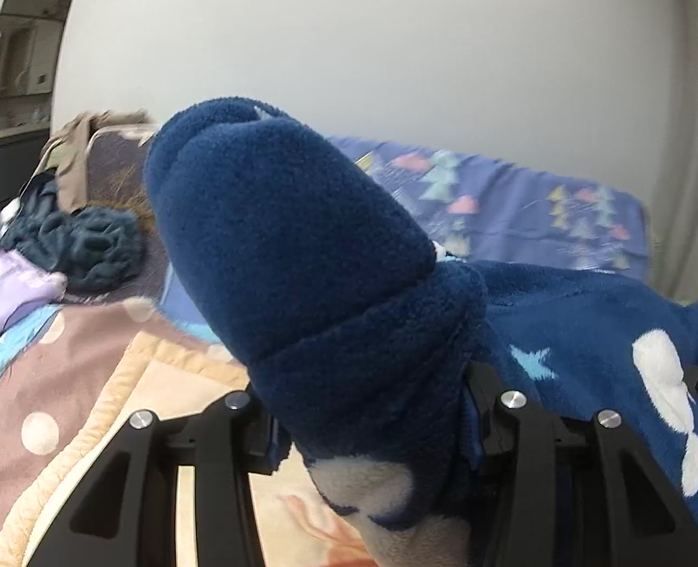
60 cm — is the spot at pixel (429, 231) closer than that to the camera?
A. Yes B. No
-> B.
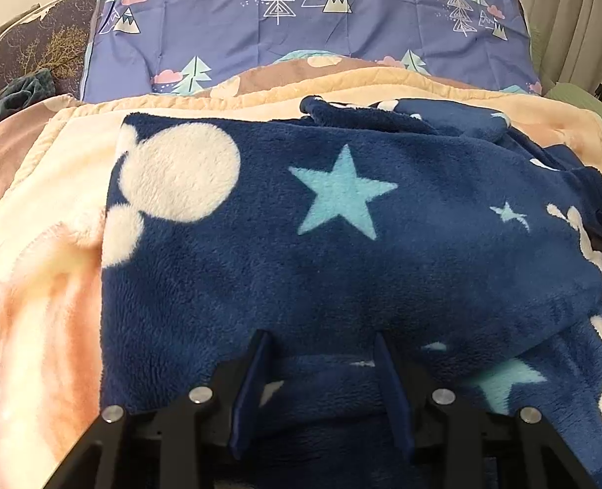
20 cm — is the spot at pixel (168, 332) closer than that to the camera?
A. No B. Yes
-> B.
